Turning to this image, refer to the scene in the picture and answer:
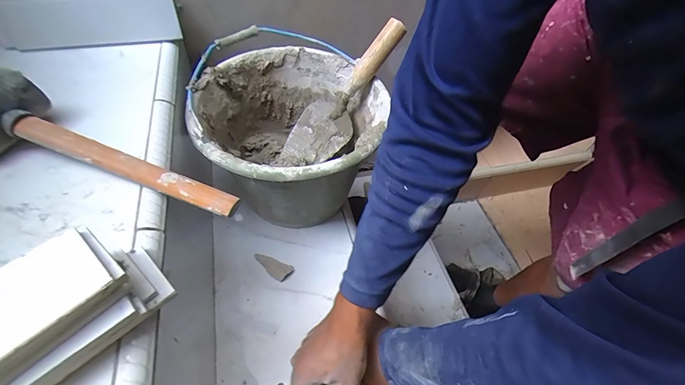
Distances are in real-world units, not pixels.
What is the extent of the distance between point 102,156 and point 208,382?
0.32 m

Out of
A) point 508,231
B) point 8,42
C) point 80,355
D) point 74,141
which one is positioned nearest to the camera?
point 80,355

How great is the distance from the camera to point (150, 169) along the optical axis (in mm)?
336

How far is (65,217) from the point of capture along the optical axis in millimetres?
314

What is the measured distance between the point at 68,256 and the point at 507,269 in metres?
1.17

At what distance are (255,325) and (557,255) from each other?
0.55m

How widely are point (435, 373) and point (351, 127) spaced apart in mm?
399

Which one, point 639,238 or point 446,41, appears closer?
point 446,41

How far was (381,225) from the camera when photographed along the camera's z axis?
1.172ft

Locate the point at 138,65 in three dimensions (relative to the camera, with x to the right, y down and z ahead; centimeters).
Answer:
(-34.0, -21.2, 54.6)

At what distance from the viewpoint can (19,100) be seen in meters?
0.35

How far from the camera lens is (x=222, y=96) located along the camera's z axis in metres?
0.54

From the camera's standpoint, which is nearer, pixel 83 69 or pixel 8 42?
pixel 83 69

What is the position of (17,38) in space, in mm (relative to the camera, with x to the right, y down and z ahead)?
(-551, -262, 557)

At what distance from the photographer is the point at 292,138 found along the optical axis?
57.3 centimetres

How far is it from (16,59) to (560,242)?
926mm

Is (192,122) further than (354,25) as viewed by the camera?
No

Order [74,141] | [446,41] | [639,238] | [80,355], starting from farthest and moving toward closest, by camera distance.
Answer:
[639,238] > [74,141] > [446,41] > [80,355]

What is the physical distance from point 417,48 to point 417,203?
15.4 cm

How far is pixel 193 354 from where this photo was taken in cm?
45.9

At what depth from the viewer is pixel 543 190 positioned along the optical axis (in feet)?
4.14

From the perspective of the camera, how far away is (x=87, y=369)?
234 mm

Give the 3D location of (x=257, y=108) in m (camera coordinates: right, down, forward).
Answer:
(-0.158, -0.157, 0.611)
